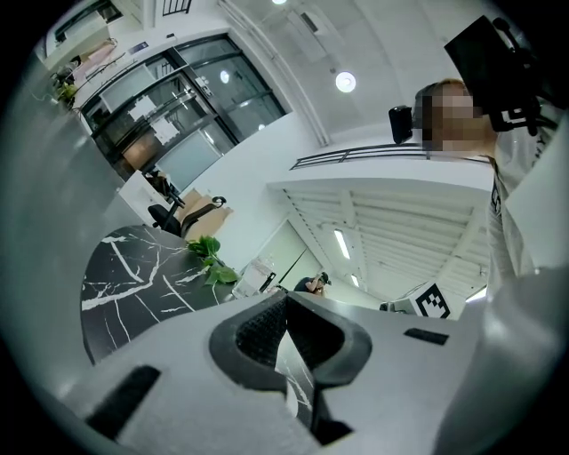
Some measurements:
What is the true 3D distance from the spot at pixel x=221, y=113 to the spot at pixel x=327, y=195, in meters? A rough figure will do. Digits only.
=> 3.24
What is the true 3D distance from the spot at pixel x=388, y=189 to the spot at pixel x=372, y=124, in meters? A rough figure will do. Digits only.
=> 2.57
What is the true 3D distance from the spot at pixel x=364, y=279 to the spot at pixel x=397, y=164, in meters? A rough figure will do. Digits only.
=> 4.27
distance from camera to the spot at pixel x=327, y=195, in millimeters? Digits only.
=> 2726
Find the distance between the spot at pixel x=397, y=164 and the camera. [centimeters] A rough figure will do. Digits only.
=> 134
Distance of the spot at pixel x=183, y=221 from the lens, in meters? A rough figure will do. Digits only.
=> 1.56
